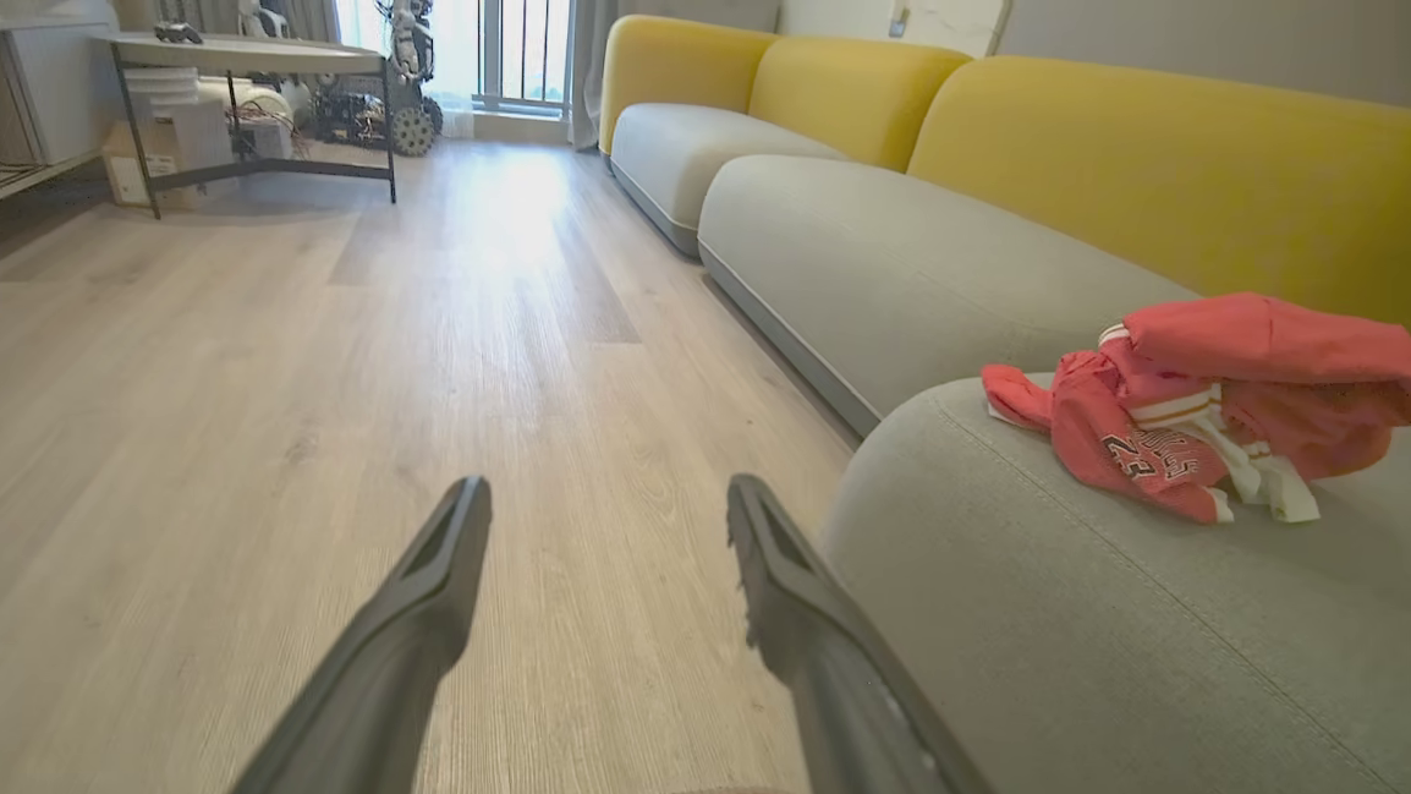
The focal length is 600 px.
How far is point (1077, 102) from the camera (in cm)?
121.7
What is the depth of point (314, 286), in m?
1.44
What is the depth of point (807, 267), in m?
1.18
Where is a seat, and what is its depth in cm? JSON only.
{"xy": [680, 138], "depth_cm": 189.5}
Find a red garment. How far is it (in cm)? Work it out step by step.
Position in the image: (1240, 387)
Endpoints: (1192, 303), (1212, 521)
Span in the image = √((1212 − 1192)² + (521 − 303)²) = 219 px
Real span ≈ 14.7 cm
Distance from the camera = focal length × real span / span in the image = 600 × 14.7 / 219 = 40.3 cm
